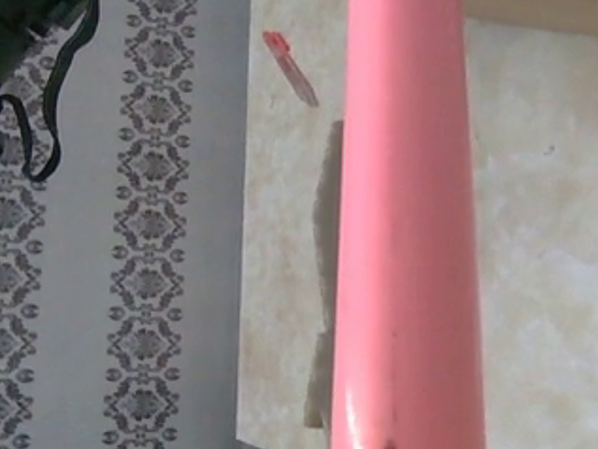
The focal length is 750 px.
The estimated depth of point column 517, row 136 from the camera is 13.3 inches.
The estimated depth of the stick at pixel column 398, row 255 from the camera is 2.7 inches.
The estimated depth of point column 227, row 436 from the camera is 30.5 inches.
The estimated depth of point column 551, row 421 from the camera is 11.8 inches.
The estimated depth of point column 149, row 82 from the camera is 31.3 inches.
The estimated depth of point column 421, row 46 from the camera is 3.0 inches.
